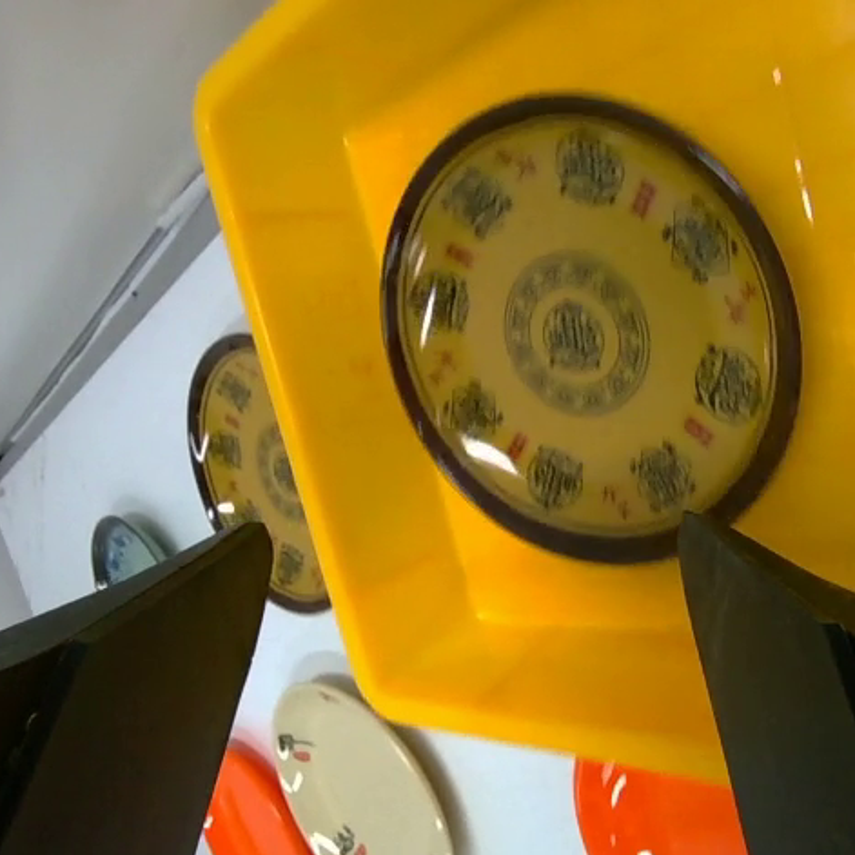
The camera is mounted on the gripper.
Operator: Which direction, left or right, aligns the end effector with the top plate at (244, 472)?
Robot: Left
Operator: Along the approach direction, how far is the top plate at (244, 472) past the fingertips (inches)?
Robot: 6.8 inches
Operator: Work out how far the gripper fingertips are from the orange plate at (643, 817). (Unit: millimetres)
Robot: 194 millimetres
